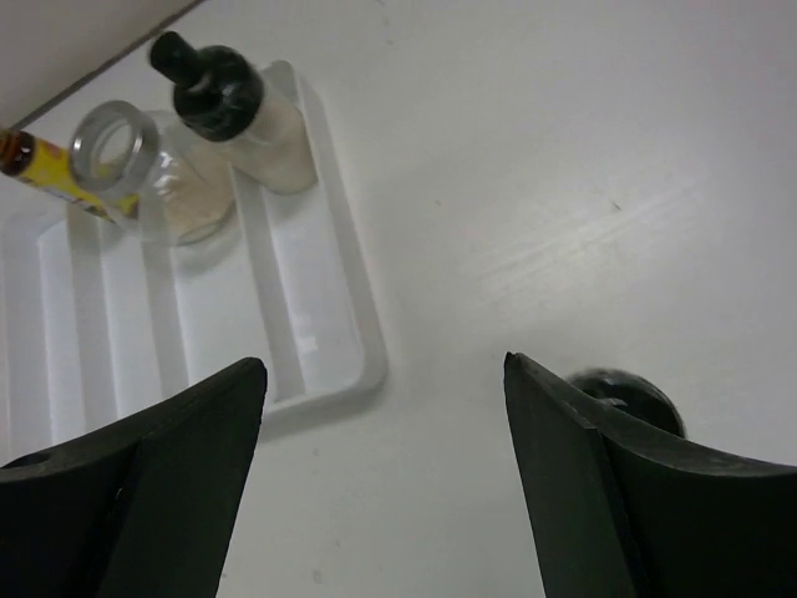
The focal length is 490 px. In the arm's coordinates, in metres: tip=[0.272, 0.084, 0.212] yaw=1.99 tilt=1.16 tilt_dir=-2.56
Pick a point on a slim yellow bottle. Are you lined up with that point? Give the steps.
Slim yellow bottle: at (31, 161)
Going straight down, the gripper lands at: (495, 400)
Offset right in the image ≈ -0.316 m
Offset up in the image ≈ 0.178 m
Image right, in the arm's axes = (cos(yaw), sin(yaw)) = (cos(1.99), sin(1.99)) = (-0.407, 0.913)
Image up, in the arm's axes = (-sin(yaw), cos(yaw)) = (-0.913, -0.407)
Move = offset right * image right + offset up * image up = -0.316 * (-0.407, 0.913) + 0.178 * (-0.913, -0.407) = (-0.034, -0.361) m
New position = tip + move = (0.272, 0.084) + (-0.034, -0.361) = (0.238, -0.277) m
Distance to move = sqrt((-0.034)^2 + (-0.361)^2) = 0.363 m
Lined up (within 0.02 m)? 0.363 >= 0.02, so no
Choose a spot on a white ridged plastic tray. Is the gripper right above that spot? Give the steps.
White ridged plastic tray: at (117, 323)
Going straight down, the gripper lands at: (495, 400)
Offset right in the image ≈ -0.331 m
Offset up in the image ≈ 0.076 m
Image right, in the arm's axes = (cos(yaw), sin(yaw)) = (cos(1.99), sin(1.99)) = (-0.407, 0.913)
Image up, in the arm's axes = (-sin(yaw), cos(yaw)) = (-0.913, -0.407)
Move = offset right * image right + offset up * image up = -0.331 * (-0.407, 0.913) + 0.076 * (-0.913, -0.407) = (0.065, -0.333) m
New position = tip + move = (0.272, 0.084) + (0.065, -0.333) = (0.337, -0.249) m
Distance to move = sqrt(0.065^2 + (-0.333)^2) = 0.339 m
Lined up (within 0.02 m)? 0.339 >= 0.02, so no
